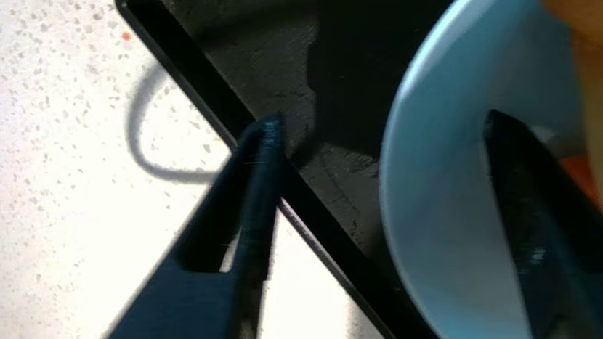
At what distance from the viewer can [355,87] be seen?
5.84 inches

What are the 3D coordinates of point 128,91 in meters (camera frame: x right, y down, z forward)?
(-0.076, -0.035, 0.217)

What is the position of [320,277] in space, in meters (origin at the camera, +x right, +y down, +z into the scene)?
(0.009, 0.049, 0.216)

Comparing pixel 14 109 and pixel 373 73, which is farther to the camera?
pixel 14 109

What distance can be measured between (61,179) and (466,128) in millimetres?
240

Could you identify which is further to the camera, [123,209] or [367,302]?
[123,209]

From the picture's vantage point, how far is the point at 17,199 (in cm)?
31.6

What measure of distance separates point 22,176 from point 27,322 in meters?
0.181

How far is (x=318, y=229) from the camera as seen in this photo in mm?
174

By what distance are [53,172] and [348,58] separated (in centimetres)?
20.8

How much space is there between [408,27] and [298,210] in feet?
0.252

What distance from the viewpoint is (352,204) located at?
172 millimetres

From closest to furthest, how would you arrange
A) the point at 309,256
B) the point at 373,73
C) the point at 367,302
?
the point at 373,73
the point at 367,302
the point at 309,256

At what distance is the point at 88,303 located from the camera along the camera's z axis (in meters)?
0.343

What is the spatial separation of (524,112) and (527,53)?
0.051ft

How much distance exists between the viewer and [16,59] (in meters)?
0.244

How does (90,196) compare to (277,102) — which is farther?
(90,196)

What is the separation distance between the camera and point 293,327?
24.4 cm

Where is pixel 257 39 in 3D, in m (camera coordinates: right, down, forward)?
(-0.014, -0.043, 0.158)

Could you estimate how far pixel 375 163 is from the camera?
6.24 inches

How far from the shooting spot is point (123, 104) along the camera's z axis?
0.223 meters

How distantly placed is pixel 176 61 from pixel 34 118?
13.9cm

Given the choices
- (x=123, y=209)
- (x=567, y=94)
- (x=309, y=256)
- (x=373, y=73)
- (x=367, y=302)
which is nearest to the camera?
(x=567, y=94)
